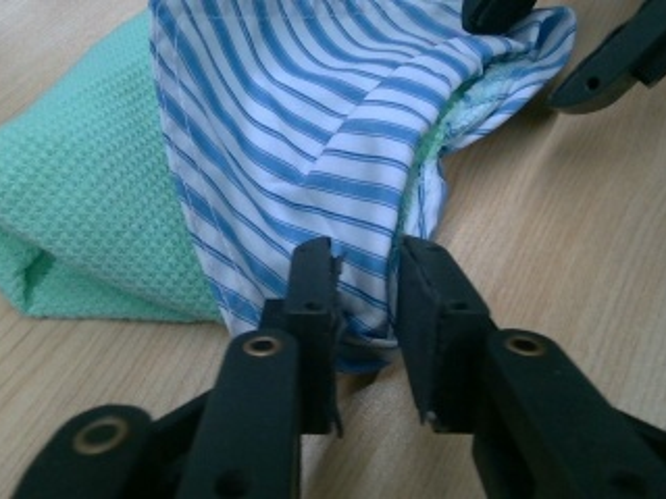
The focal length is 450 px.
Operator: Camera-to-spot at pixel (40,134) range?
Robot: 11.1 cm or so.
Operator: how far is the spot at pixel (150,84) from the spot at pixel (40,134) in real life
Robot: 3.1 cm or so.
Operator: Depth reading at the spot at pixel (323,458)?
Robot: 10.7 cm from the camera.
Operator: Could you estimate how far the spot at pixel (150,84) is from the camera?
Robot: 12.0 cm, roughly.
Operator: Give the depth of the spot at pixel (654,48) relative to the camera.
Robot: Estimated at 11.5 cm.
